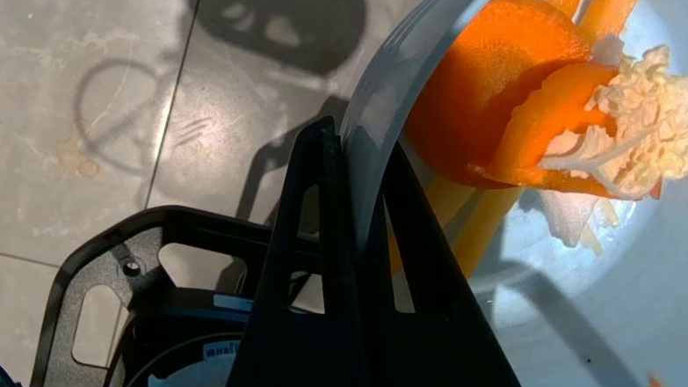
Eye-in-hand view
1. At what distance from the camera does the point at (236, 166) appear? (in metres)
0.732 m
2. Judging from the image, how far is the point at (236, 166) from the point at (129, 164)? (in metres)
0.136 m
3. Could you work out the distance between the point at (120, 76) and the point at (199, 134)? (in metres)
0.117 m
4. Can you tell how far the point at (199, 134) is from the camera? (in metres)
0.707 m
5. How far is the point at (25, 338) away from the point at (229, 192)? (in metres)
0.355 m
